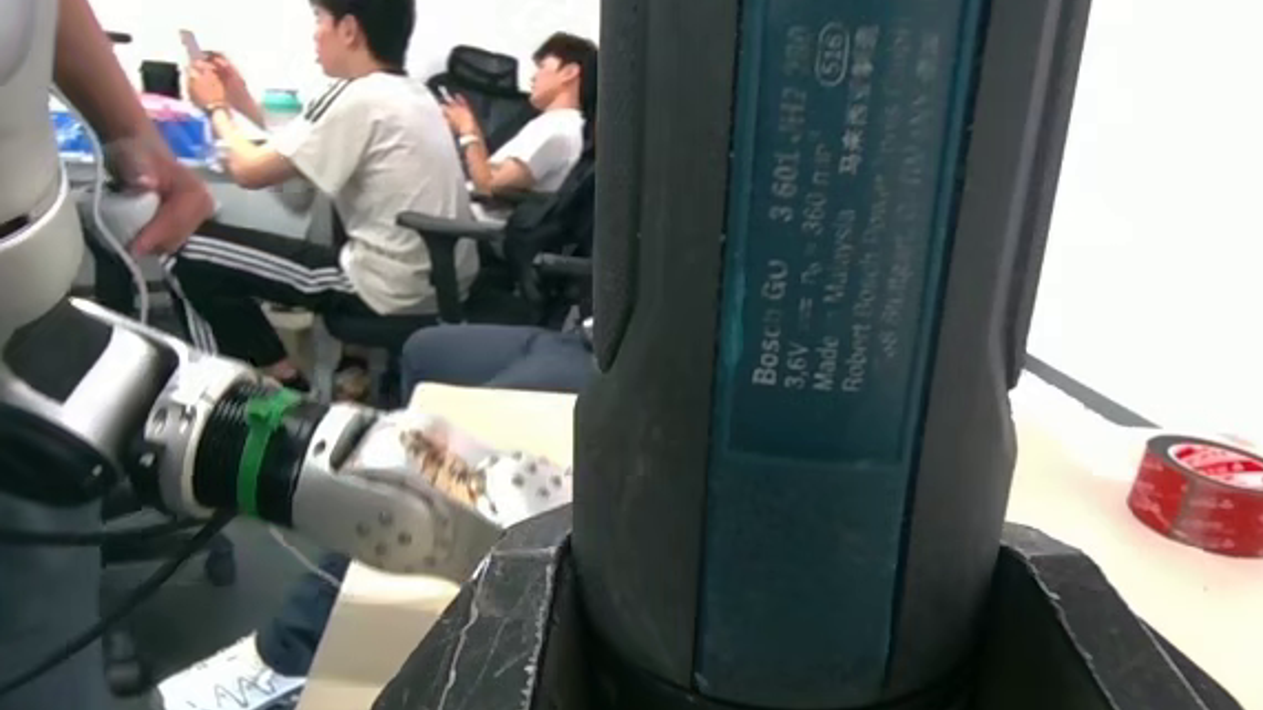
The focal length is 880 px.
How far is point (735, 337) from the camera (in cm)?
6.1
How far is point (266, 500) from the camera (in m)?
0.331
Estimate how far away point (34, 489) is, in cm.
31.3
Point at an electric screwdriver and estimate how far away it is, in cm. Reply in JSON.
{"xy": [837, 85], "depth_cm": 5.7}
